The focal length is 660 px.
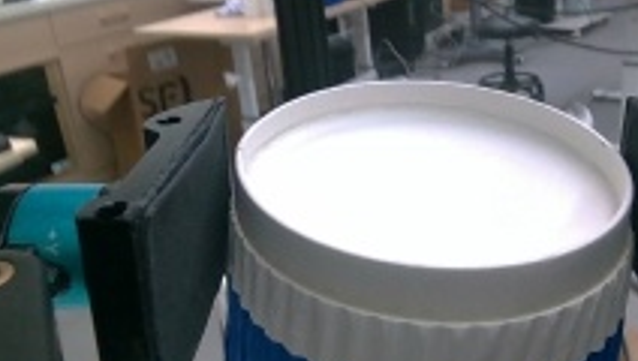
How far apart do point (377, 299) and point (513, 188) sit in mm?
29

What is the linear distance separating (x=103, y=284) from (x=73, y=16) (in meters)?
2.942

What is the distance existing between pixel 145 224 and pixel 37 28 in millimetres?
2871

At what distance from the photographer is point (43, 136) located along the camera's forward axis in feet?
9.123

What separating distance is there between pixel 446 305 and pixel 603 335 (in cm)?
2.4

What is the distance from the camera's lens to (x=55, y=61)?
8.962 feet

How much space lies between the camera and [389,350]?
0.252ft

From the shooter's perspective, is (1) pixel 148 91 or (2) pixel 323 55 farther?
(1) pixel 148 91

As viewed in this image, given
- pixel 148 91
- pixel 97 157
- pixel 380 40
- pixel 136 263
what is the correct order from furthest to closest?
pixel 380 40 > pixel 97 157 > pixel 148 91 > pixel 136 263

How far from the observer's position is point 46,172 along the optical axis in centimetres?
281.0

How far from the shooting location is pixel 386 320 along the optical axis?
7.6 cm

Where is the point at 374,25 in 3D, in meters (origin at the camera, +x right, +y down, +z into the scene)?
(0.364, -1.005, 4.168)

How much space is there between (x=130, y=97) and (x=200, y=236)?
262.2cm

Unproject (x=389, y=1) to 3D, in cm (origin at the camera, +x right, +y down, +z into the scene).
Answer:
(47.0, -118.5, 423.6)

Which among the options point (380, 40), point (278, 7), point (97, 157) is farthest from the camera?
point (380, 40)

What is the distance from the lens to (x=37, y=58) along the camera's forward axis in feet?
8.779

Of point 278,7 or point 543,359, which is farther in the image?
point 278,7

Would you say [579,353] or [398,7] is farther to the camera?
[398,7]

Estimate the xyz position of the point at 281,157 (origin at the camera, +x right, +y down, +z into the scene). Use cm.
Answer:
(-0.5, -0.3, 9.9)

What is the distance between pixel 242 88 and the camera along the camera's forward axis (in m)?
2.319

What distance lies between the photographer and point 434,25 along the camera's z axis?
459.6 centimetres

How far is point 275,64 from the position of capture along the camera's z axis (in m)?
2.504

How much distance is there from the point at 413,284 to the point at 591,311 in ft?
0.077
